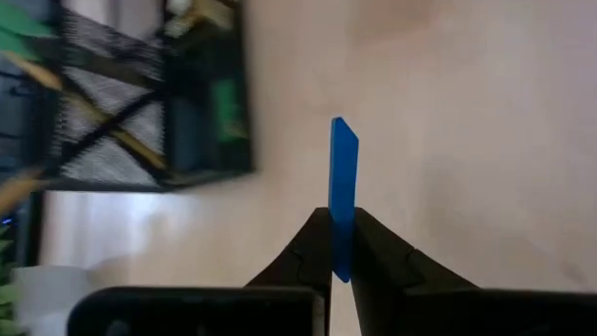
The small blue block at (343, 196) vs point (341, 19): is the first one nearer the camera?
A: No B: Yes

B: Yes

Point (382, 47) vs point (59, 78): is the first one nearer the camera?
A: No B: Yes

B: Yes

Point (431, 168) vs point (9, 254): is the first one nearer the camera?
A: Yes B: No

A: Yes

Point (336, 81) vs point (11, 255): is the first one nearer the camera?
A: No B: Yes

B: Yes

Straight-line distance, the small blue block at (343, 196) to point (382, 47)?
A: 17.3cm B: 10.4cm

B: 10.4cm

